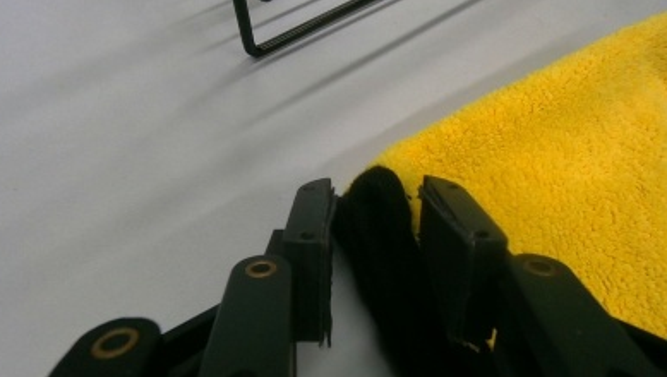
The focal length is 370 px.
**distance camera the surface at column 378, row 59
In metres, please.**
0.148 m, roughly.

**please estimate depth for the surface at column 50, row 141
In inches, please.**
Close to 4.8 in.

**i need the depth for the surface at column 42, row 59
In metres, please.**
That's 0.135 m.

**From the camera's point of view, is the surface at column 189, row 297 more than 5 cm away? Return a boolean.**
True

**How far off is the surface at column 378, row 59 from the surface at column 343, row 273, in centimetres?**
Straight line: 9.2 cm.

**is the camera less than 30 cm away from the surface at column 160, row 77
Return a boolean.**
True

